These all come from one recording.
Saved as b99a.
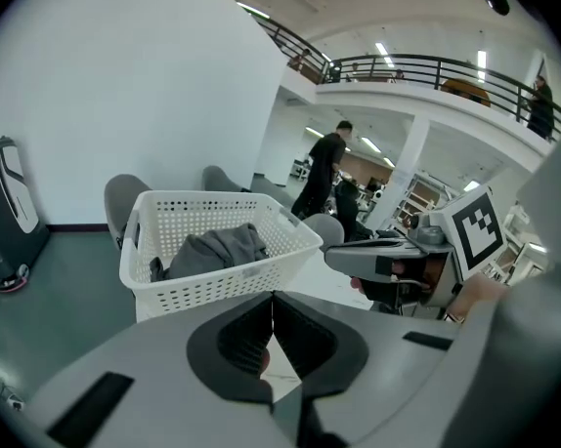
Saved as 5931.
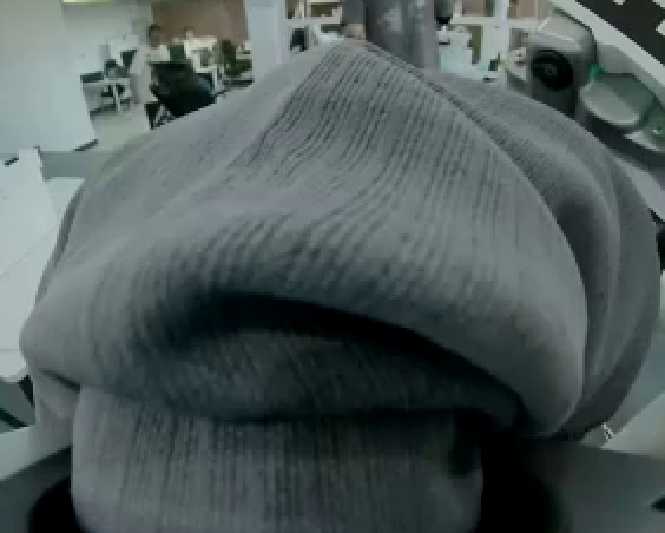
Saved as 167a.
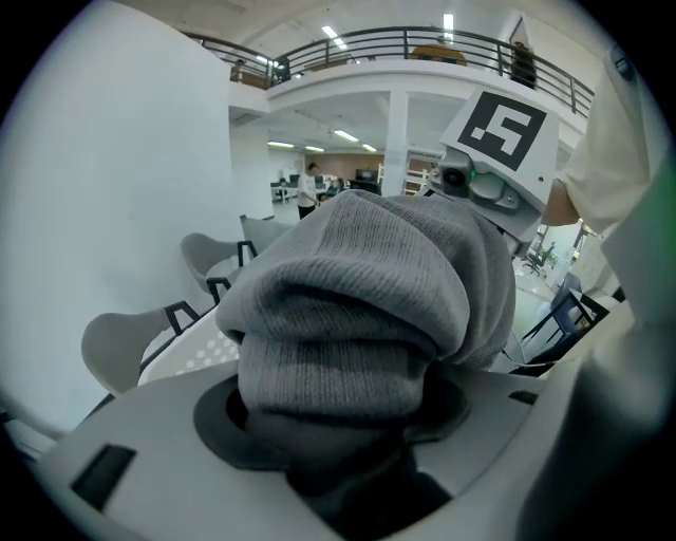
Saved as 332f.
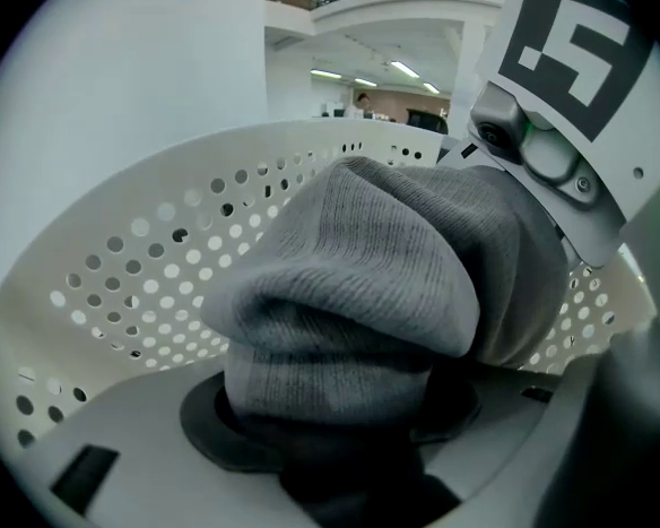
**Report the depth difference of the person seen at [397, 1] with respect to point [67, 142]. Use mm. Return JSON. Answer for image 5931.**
{"estimate_mm": -2941}

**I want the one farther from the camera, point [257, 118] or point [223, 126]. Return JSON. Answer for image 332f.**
{"estimate": "point [257, 118]"}

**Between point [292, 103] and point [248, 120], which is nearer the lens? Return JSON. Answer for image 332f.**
{"estimate": "point [248, 120]"}

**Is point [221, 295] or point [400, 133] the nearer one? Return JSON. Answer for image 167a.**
{"estimate": "point [221, 295]"}

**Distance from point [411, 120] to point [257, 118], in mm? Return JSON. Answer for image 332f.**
{"estimate_mm": 1047}

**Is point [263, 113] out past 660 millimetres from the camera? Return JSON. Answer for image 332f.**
{"estimate": true}

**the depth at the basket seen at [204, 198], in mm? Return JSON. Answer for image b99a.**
{"estimate_mm": 342}

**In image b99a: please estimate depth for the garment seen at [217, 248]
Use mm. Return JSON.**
{"estimate_mm": 272}

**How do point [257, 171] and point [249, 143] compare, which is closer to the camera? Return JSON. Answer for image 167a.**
{"estimate": "point [249, 143]"}

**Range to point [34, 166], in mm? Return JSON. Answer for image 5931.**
{"estimate_mm": 636}

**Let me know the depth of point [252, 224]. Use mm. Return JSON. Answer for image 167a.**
{"estimate_mm": 3631}

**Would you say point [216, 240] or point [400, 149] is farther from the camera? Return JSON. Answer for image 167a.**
{"estimate": "point [400, 149]"}

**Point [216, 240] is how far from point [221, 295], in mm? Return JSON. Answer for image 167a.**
{"estimate_mm": 443}

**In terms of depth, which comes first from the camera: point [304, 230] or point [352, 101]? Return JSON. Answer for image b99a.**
{"estimate": "point [304, 230]"}

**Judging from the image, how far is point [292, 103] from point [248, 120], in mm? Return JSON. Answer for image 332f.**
{"estimate_mm": 3864}

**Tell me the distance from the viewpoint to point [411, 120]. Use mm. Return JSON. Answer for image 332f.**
{"estimate_mm": 870}

